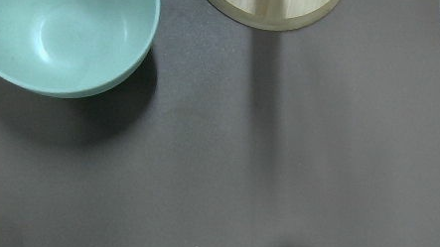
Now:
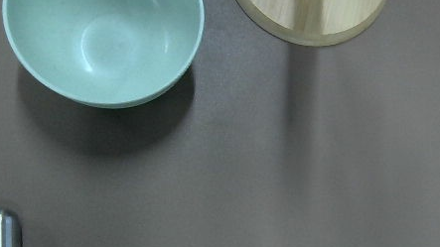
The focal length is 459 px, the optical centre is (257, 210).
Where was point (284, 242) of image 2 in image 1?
[252, 227]
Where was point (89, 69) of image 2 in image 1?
[49, 60]
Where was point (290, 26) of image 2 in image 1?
[252, 11]
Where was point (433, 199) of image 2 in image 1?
[401, 180]
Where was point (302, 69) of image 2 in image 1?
[265, 54]
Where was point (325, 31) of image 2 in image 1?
[287, 15]
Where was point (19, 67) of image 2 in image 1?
out of view
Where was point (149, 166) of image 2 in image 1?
[113, 155]
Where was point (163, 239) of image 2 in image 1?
[130, 228]
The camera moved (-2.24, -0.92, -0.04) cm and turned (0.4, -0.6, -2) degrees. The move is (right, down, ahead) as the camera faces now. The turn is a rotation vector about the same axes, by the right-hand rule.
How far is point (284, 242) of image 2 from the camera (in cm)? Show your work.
Match in image 1: (252, 227)
Lens distortion: small
Corrected for the turn = (252, 227) rotated by (-0.4, 0.6, 2) degrees = (256, 230)
Parallax in x = 256 - 284 = -28 px
Pixels from centre = 256 - 257 = -1 px
Depth = (focal length · move right - pixels from centre · move ahead) / parallax = (459 · (-2.24) - (-1) · (-0.04)) / (-28) = (-1028.16 - 0.04) / (-28) = -1028.2 / (-28) = 36.7 cm
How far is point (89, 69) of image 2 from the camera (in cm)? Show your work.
Match in image 1: (49, 60)
Lens distortion: small
Corrected for the turn = (49, 60) rotated by (-0.4, 0.6, 2) degrees = (60, 57)
Parallax in x = 60 - 89 = -29 px
Pixels from centre = 60 - 257 = -197 px
Depth = (focal length · move right - pixels from centre · move ahead) / parallax = (459 · (-2.24) - (-197) · (-0.04)) / (-29) = (-1028.16 - 7.88) / (-29) = -1036.04 / (-29) = 35.7 cm
